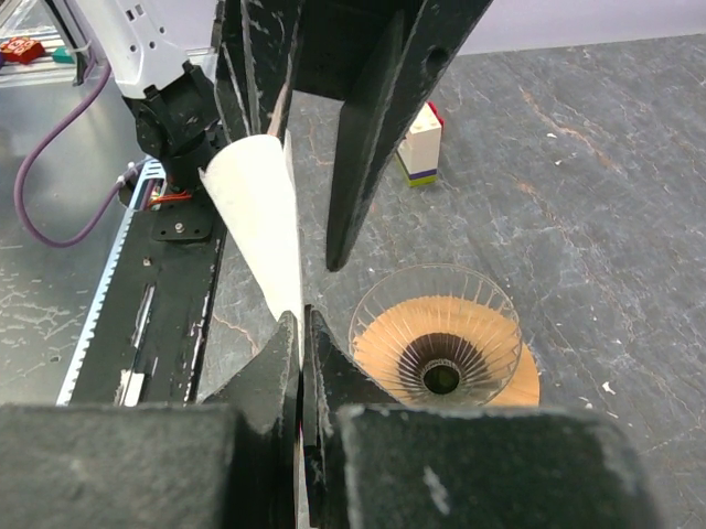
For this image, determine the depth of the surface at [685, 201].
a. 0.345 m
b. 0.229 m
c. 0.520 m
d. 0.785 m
c
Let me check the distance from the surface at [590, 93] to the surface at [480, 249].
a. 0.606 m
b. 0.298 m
b
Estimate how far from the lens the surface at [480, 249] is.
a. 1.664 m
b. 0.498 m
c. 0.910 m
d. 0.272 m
b
